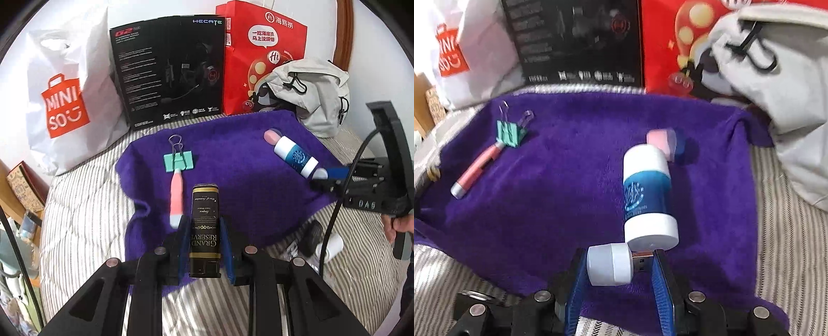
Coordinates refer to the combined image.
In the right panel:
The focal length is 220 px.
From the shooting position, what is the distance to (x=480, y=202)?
19.3cm

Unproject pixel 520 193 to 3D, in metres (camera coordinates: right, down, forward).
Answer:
(-0.098, 0.022, 0.195)

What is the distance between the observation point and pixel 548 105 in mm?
256

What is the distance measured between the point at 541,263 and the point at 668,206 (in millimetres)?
105

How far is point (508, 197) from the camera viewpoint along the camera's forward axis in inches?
7.61

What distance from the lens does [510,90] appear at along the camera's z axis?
35.6 cm

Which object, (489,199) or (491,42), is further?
(491,42)

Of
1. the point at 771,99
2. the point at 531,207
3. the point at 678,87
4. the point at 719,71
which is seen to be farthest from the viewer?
the point at 678,87

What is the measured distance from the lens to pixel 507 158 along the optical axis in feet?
0.759

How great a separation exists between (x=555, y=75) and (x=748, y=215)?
0.335 metres

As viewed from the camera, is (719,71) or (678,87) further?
(678,87)

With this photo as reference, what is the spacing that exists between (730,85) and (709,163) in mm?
117

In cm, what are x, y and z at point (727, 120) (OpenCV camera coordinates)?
(10.5, -5.0, 19.7)

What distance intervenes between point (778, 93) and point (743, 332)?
0.550 ft

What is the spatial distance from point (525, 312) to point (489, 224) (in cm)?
14.9

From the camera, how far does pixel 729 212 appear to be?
0.509ft

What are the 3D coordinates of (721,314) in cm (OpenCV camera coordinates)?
(3.6, 5.0, 5.7)

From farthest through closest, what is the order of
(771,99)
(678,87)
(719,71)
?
(678,87) → (719,71) → (771,99)

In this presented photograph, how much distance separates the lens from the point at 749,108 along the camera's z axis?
242 mm

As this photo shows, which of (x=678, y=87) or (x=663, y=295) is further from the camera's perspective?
(x=678, y=87)

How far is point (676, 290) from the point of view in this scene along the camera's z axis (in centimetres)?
7.5

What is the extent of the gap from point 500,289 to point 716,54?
0.298 metres

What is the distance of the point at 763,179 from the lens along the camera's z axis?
186 millimetres
